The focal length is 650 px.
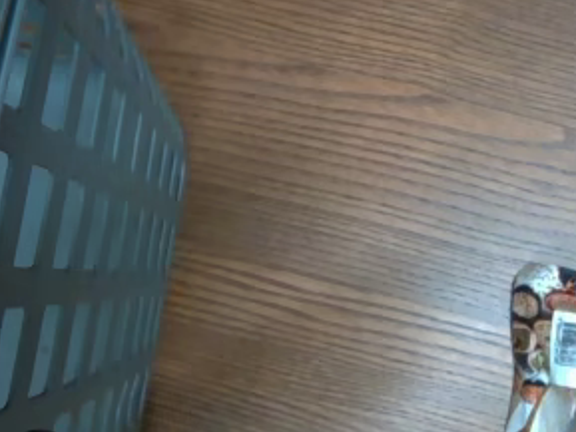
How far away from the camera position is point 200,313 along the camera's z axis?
0.381m

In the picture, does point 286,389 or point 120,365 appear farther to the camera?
point 286,389

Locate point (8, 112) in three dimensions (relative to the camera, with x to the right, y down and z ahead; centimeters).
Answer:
(-5.7, -2.1, 14.5)

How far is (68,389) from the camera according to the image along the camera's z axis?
215mm

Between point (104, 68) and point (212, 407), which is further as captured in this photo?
point (212, 407)

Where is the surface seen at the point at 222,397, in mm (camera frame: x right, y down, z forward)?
(-36, 103, 374)

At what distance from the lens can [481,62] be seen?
377 millimetres

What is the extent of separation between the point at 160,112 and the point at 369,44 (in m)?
0.150

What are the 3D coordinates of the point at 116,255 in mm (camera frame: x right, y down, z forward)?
(-62, 15, 252)

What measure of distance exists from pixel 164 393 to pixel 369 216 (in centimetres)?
15.5

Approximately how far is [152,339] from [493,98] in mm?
235

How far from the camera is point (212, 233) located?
1.265ft

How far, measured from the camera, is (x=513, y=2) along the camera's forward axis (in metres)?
0.379

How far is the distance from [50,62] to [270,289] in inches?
9.06

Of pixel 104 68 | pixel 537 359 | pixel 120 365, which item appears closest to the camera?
pixel 104 68

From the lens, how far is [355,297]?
1.213 ft

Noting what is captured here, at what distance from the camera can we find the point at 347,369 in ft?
1.199

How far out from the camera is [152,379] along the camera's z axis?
1.245ft

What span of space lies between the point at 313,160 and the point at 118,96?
17.3 centimetres

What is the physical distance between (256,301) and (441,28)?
0.640 ft

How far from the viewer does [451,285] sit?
363mm

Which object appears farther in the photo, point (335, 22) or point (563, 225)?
point (335, 22)

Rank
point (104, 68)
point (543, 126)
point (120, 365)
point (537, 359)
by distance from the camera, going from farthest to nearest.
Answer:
point (543, 126), point (537, 359), point (120, 365), point (104, 68)
